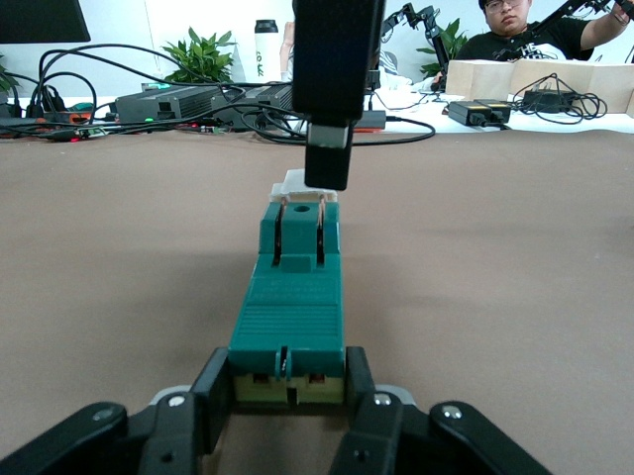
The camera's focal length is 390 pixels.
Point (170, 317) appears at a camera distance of 20.5 centimeters.
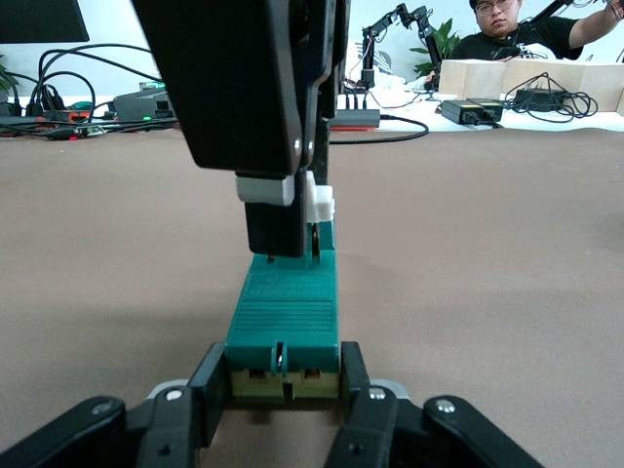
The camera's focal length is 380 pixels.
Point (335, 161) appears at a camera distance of 46.2 centimeters.
